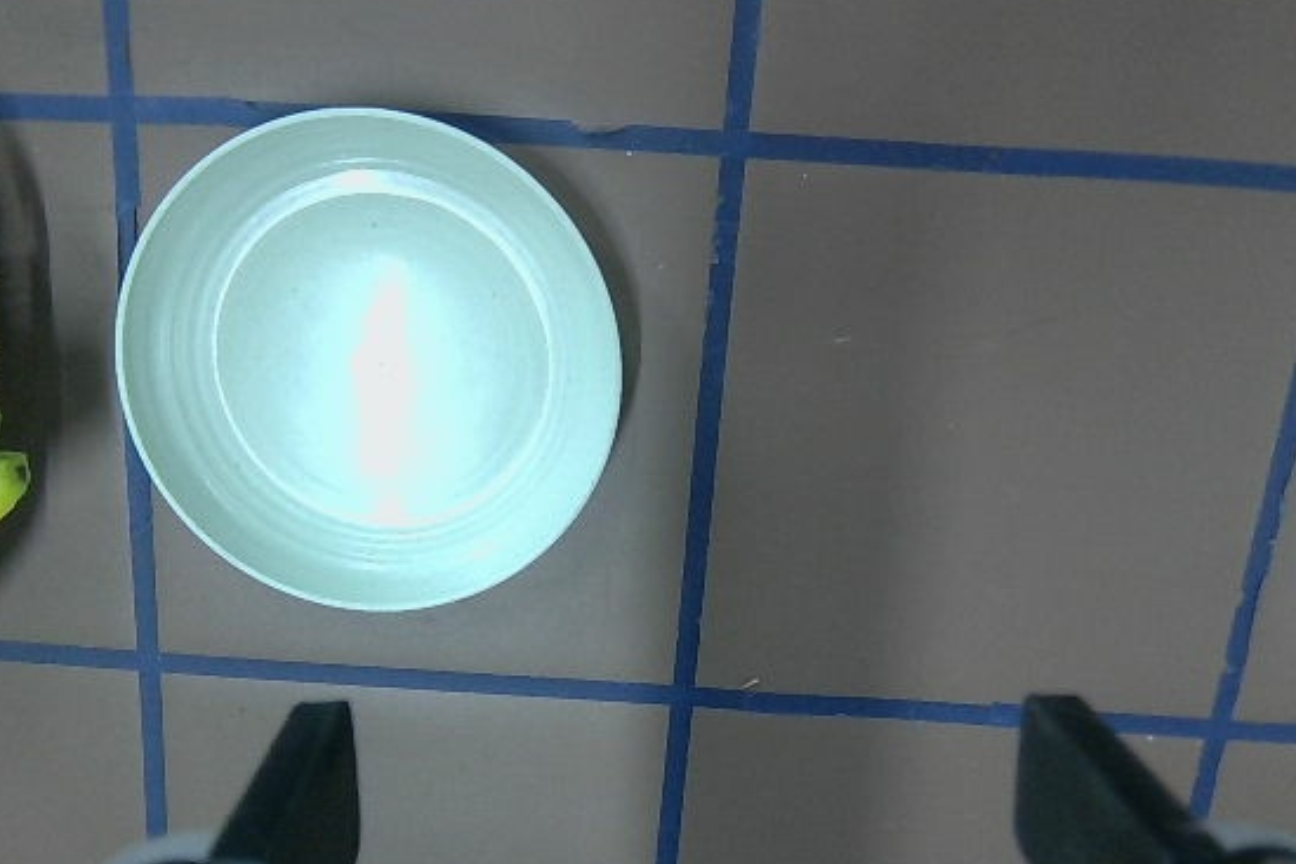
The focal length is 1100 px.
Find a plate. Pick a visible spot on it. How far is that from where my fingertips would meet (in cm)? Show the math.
Where the fingertips would meet: at (685, 720), depth ≈ 15.9 cm
Plate: at (368, 363), depth ≈ 45.1 cm
Ahead = object depth − fingertip depth = 45.1 − 15.9 = 29.2 cm
Right of the fingertips ≈ -10.8 cm
Down from the fingertips ≈ -7.5 cm
Distance = √(ahead² + right² + down²) = √(29.2² + (-10.8)² + (-7.5)²) = 32.0 cm
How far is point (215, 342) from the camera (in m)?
0.447
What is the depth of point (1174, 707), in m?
0.490
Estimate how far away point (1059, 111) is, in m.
0.423
